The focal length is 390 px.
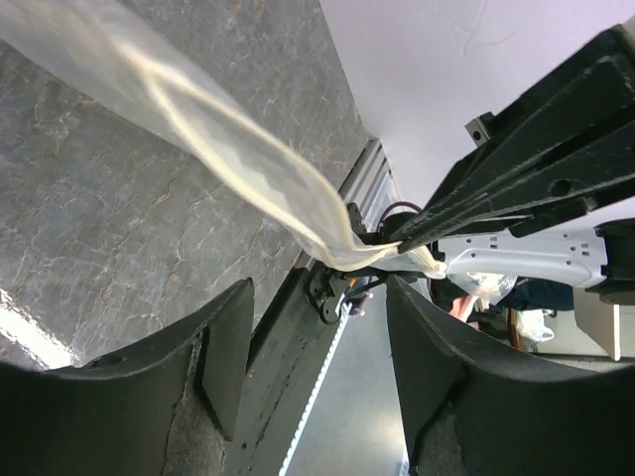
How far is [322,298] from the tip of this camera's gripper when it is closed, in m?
0.368

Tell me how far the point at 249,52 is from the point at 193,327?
423 millimetres

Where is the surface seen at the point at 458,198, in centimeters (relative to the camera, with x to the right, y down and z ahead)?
(6.8, -2.0, 19.4)

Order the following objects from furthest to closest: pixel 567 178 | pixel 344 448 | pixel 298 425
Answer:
pixel 344 448 > pixel 298 425 > pixel 567 178

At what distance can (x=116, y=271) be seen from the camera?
0.283 metres

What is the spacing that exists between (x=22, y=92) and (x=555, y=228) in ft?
1.765

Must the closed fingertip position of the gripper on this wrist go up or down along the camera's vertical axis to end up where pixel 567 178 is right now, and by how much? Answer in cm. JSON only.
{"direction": "up", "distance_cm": 4.6}

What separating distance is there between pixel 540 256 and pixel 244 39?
1.385 feet

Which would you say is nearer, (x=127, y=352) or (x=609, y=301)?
(x=127, y=352)

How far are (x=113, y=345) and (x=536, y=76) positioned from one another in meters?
0.650

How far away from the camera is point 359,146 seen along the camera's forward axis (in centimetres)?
68.9

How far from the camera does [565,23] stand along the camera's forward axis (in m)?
0.526

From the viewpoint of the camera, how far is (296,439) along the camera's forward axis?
44.6 cm

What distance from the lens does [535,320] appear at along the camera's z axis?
295.4 centimetres

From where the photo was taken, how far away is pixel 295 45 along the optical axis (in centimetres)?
52.9

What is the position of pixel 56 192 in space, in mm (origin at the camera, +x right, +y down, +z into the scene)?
(-175, -31, 252)

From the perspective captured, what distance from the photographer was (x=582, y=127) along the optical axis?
0.550ft

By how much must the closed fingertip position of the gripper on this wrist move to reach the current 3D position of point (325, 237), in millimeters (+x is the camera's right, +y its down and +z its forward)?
(3, -19, 12)

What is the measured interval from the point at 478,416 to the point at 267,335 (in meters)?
0.381

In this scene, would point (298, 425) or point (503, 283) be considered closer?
point (298, 425)

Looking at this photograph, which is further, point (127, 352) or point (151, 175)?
point (151, 175)

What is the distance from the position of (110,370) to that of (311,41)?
1.949 feet

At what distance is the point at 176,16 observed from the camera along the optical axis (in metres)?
0.353

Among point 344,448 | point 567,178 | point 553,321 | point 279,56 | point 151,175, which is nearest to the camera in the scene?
point 567,178

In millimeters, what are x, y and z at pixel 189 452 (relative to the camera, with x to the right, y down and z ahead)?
(-28, 44, 79)

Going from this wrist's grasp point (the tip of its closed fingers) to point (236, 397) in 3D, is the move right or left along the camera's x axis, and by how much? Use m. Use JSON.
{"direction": "left", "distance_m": 0.026}

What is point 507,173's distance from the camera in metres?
0.185
